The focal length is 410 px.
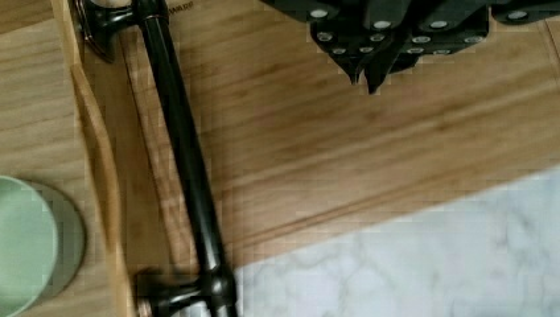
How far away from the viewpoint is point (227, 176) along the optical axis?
395 millimetres

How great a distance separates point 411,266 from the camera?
38.7cm

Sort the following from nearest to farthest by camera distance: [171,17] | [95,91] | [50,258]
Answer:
[95,91], [50,258], [171,17]

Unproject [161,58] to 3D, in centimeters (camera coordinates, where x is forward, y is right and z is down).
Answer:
(33.4, -10.2, -7.8)

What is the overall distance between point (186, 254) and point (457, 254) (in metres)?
0.25

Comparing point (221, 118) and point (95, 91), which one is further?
point (221, 118)

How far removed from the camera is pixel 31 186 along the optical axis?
33.0 cm

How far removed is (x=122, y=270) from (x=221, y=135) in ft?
0.53

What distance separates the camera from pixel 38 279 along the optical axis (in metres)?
0.38

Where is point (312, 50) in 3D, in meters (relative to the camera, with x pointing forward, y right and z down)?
(0.407, 0.026, -0.103)

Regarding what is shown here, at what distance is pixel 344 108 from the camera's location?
0.40m

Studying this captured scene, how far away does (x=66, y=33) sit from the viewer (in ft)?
1.03

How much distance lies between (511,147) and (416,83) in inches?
4.23

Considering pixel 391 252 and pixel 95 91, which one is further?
pixel 391 252

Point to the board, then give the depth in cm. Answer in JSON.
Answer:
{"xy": [330, 152], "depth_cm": 39.4}

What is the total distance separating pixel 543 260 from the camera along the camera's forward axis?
15.05 inches

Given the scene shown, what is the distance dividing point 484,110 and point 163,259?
32.8 centimetres

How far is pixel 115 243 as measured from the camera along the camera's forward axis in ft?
0.93
